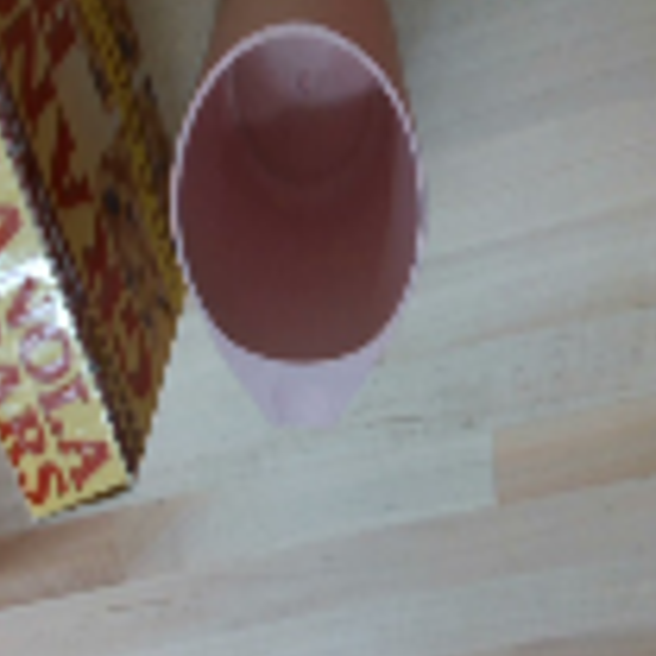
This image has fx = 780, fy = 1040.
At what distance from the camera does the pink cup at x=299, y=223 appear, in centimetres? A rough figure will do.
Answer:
31 cm
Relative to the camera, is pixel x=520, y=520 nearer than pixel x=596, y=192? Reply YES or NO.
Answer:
NO
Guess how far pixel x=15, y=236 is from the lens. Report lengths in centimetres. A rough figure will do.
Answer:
20 cm
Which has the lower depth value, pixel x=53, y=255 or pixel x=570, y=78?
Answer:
pixel x=53, y=255
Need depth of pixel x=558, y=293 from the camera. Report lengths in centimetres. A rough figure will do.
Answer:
34 cm
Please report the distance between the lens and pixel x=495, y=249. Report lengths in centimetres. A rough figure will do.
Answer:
34 cm
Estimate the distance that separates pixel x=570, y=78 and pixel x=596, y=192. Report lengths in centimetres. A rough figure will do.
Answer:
4 cm
